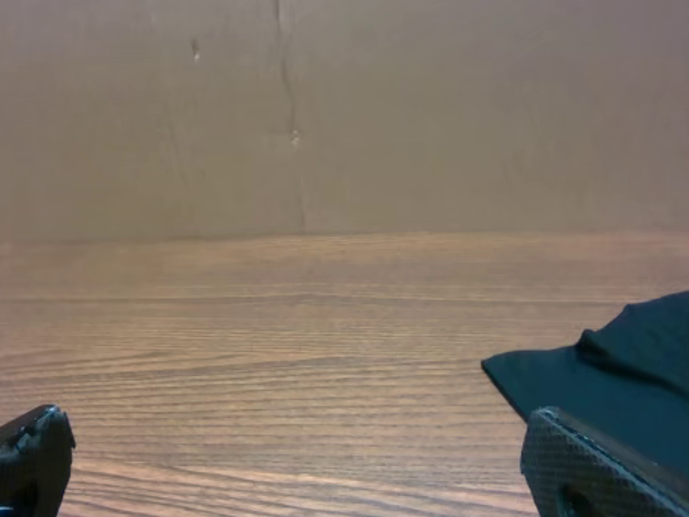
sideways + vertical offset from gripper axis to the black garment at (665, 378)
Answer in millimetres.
256 millimetres right / 147 millimetres down
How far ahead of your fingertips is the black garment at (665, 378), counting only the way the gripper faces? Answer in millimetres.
approximately 200 millimetres
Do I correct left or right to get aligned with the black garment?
right
